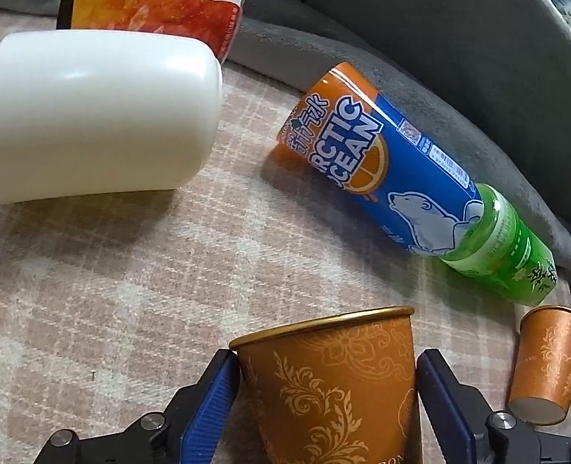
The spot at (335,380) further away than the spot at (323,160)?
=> No.
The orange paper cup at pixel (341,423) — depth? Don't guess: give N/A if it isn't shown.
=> 8.3 cm.
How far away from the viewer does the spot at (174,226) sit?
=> 15.4 cm.
